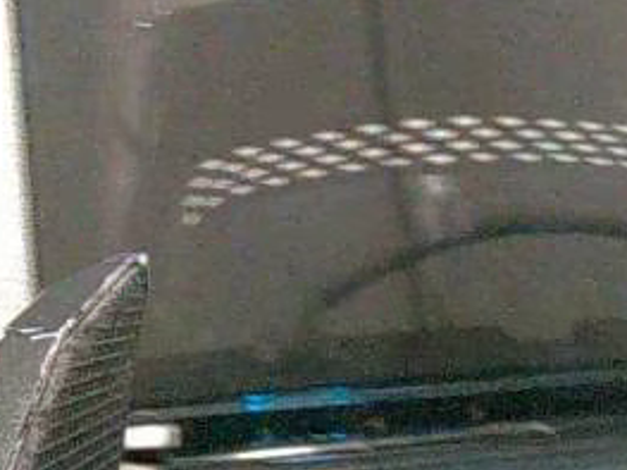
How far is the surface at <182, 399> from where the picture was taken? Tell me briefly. Roughly 0.517m.
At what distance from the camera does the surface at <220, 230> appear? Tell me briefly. Somewhere near 0.498m.
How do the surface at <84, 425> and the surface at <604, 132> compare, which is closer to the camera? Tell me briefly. The surface at <84, 425>, by the look of it.
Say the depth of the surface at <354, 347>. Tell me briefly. Roughly 0.524m from the viewpoint.
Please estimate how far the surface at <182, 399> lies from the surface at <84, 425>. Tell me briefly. approx 0.435m
